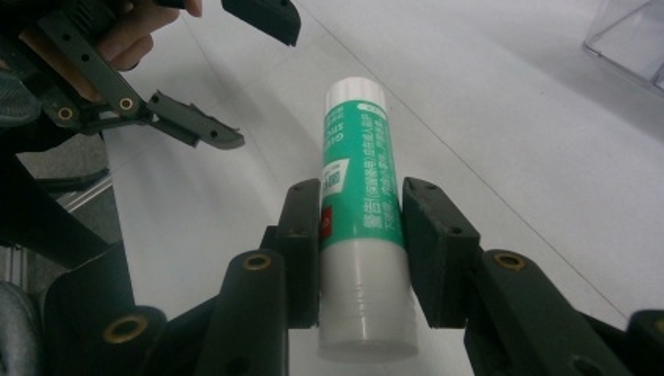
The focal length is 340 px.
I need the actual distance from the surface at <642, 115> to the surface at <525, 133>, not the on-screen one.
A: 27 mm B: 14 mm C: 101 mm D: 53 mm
D
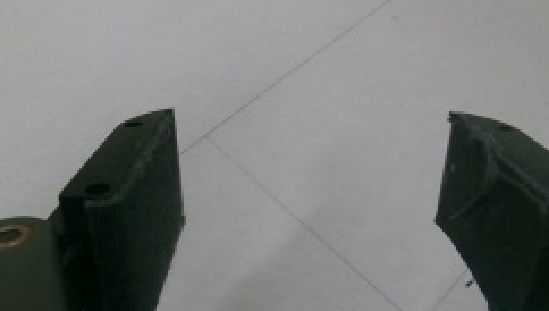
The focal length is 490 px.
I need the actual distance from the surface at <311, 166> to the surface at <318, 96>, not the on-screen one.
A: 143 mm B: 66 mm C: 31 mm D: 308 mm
C
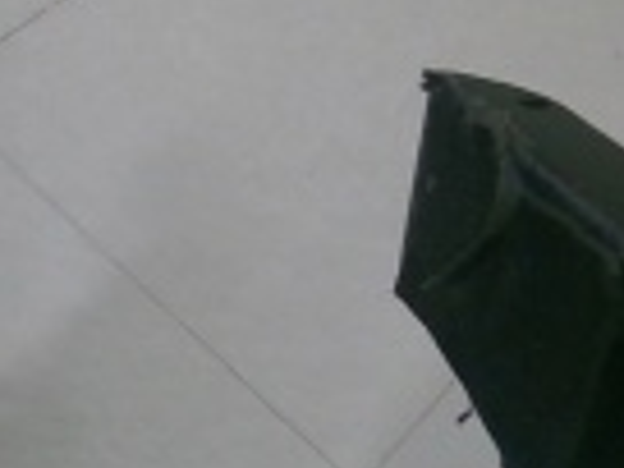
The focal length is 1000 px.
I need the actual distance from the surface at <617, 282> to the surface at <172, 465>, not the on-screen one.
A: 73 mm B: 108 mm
A
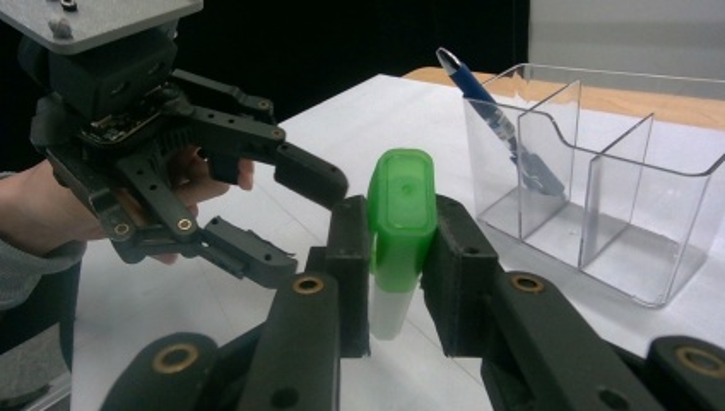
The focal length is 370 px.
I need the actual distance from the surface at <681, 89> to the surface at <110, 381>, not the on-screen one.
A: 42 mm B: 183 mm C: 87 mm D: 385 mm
D
